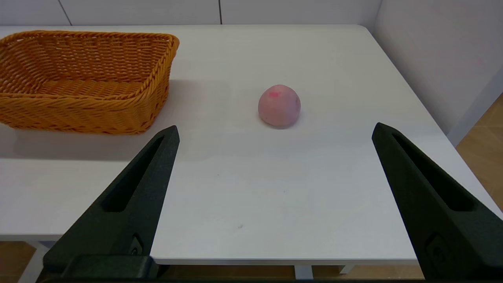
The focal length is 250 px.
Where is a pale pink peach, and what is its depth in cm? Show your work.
Position in the image: (279, 105)
Endpoints: (279, 84), (279, 128)
Size in pixels = 128 - 84 = 44 px
Physical size ≈ 6.4 cm
Depth = focal length * physical size / size in pixels = 250 * 6.4 / 44 = 36.4 cm
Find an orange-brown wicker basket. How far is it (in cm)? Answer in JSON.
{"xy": [84, 80], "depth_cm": 46.9}
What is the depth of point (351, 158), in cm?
33.9
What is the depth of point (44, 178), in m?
0.32
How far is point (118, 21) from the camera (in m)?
0.67
